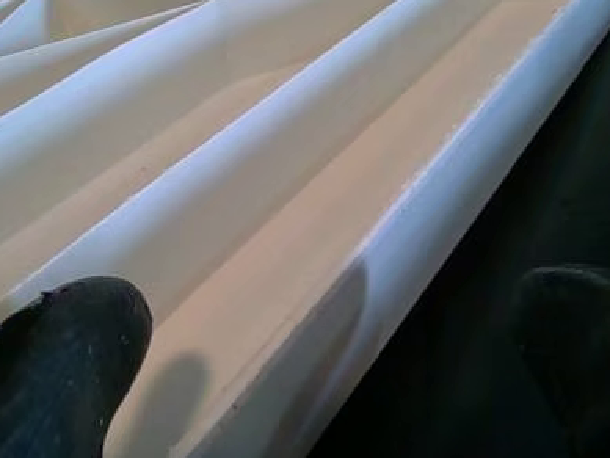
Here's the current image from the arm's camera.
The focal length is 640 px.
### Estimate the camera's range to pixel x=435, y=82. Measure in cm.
20.8

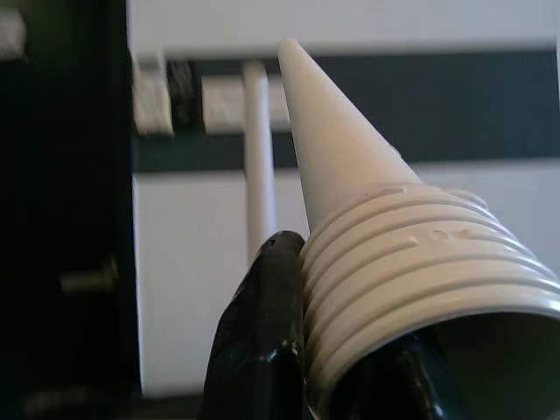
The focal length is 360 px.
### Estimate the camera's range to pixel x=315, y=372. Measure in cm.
6.1

